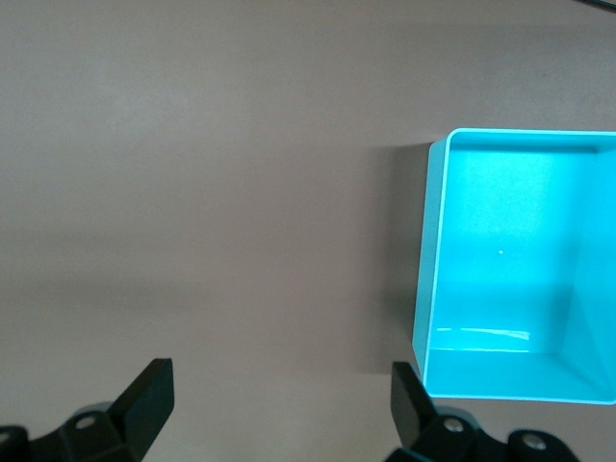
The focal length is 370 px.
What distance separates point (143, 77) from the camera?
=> 48.6 centimeters
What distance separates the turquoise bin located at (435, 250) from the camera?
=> 41.4 centimeters
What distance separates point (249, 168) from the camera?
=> 50.5 centimeters
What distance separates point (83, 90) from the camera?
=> 49.2 centimeters
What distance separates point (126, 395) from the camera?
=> 12.1 centimeters
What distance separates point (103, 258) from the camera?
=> 53.8 centimeters
